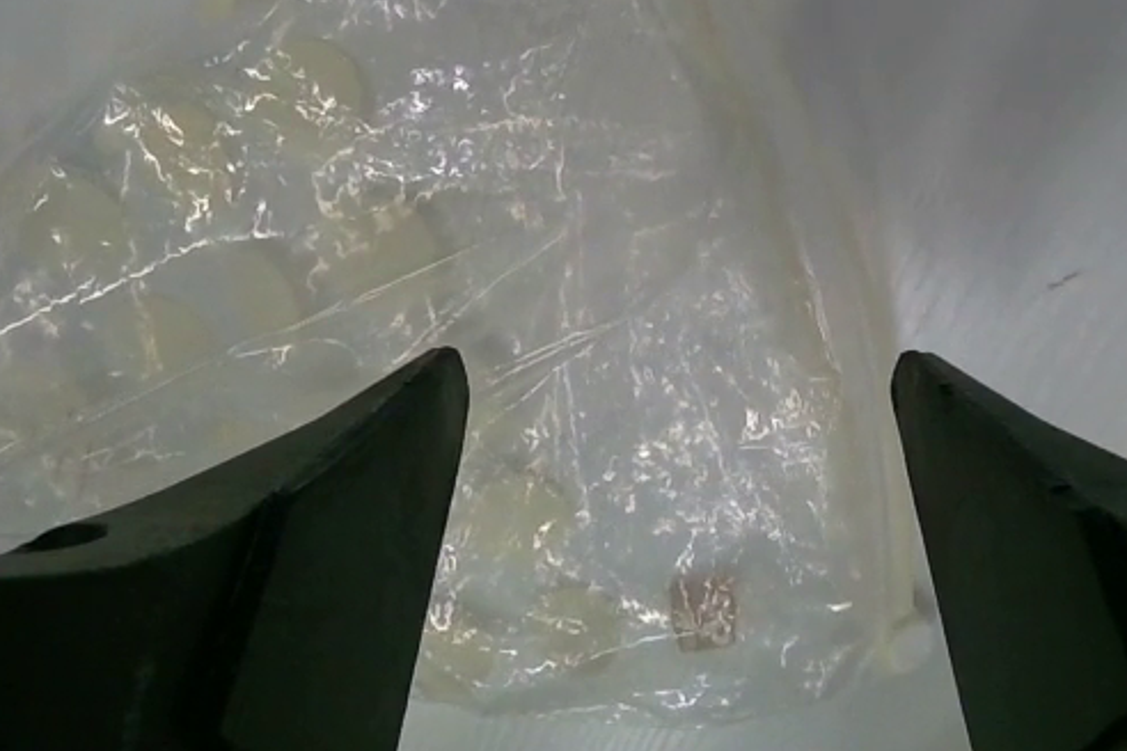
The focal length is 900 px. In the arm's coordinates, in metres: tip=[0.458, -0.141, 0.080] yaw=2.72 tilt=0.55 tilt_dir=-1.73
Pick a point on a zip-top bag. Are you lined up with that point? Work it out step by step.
Zip-top bag: pixel (477, 223)
Spot straight below the gripper: (734, 255)
Gap right in the picture ≈ -0.065 m
Gap up in the picture ≈ 0.003 m
Picture right, in the arm's axes = (cos(yaw), sin(yaw)) = (cos(2.72), sin(2.72)) = (-0.912, 0.409)
Picture up, in the arm's axes = (-sin(yaw), cos(yaw)) = (-0.409, -0.912)
Move = gap right × picture right + gap up × picture up = -0.065 × (-0.912, 0.409) + 0.003 × (-0.409, -0.912) = (0.058, -0.029) m
Target = tip + move = (0.458, -0.141) + (0.058, -0.029) = (0.516, -0.170) m
Distance to move = √(0.058² + (-0.029)²) = 0.065 m
Lined up (within 0.02 m)? 0.065 ≥ 0.02, so no
